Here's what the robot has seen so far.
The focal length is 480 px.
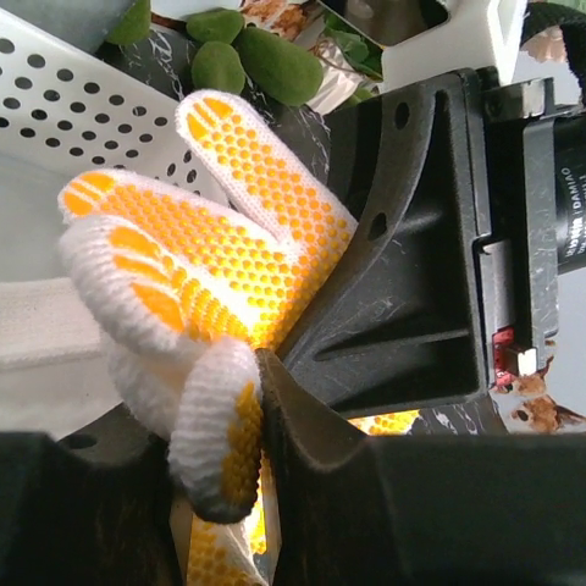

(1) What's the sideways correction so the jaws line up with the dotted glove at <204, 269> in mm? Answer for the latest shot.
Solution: 7 mm left.
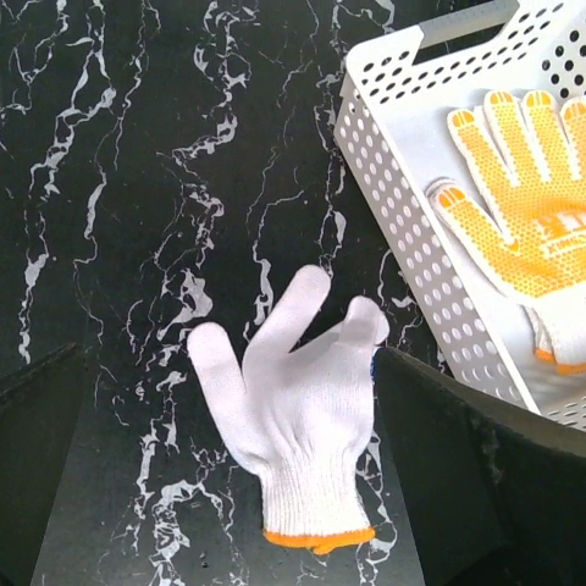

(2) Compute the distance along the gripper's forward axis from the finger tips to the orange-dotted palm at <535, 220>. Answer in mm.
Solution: Roughly 201 mm.
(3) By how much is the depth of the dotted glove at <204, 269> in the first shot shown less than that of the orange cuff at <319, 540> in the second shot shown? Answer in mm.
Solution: 157 mm.
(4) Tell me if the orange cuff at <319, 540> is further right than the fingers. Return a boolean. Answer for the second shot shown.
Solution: True
